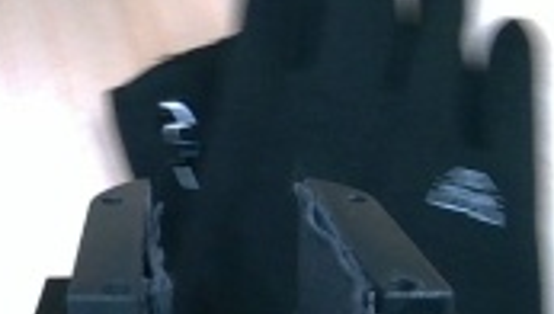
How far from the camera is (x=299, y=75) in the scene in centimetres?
21.4

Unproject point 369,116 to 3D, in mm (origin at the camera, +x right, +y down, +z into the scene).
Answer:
(26, -11, 208)

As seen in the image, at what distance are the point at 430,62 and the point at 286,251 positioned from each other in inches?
2.96

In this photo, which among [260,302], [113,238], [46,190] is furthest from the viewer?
[46,190]

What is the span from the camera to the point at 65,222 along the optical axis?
199mm

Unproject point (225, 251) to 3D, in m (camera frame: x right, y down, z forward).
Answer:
(-0.014, 0.025, 0.186)

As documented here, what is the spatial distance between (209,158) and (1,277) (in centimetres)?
6.9

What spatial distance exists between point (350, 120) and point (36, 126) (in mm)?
97

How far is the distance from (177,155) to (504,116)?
9.4 cm

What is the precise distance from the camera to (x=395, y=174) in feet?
0.65

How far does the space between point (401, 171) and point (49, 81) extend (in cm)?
11.4

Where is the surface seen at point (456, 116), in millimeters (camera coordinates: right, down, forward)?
(50, -11, 209)

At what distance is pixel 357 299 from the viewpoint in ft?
0.26

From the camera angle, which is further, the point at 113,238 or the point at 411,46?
the point at 411,46

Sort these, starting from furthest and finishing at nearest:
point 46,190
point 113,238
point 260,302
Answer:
point 46,190 > point 260,302 > point 113,238

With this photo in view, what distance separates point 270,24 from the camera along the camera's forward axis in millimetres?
225

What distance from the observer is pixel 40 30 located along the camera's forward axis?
0.23 meters

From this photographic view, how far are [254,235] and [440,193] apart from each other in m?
0.05

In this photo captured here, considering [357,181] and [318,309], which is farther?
[357,181]

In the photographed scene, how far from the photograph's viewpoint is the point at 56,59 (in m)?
0.23

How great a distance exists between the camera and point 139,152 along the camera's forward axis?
0.686 ft

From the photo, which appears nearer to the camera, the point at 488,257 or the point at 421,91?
the point at 488,257

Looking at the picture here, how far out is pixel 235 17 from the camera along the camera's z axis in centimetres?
23.1
